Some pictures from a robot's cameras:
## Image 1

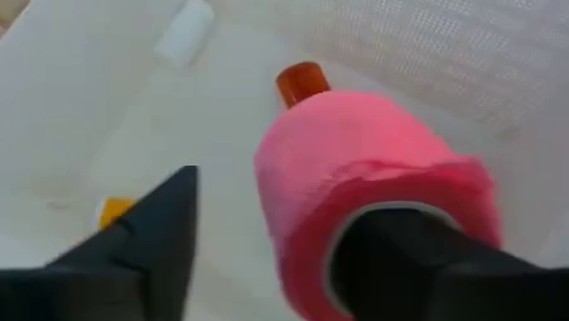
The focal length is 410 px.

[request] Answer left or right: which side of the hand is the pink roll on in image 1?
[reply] Right.
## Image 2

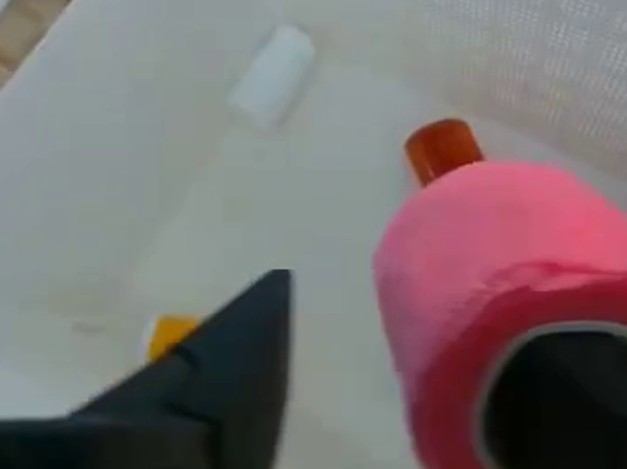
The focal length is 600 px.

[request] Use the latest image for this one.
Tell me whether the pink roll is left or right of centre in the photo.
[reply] Right.
